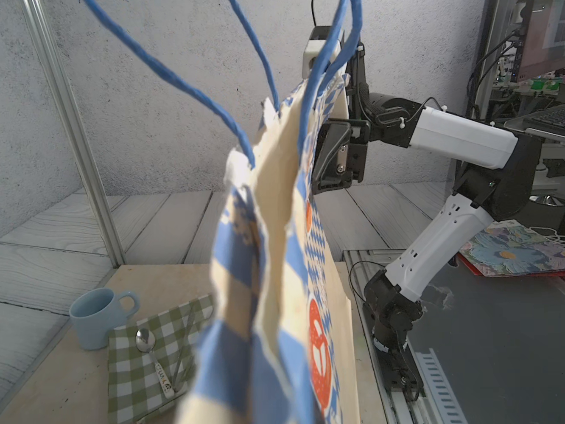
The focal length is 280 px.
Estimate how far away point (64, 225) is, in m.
0.721
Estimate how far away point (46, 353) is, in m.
0.608
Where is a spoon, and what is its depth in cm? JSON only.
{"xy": [145, 339], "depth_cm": 60.1}
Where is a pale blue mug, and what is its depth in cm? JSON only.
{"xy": [97, 311], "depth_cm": 64.5}
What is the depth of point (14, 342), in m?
0.578
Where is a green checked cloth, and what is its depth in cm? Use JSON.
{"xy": [136, 401], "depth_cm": 50.6}
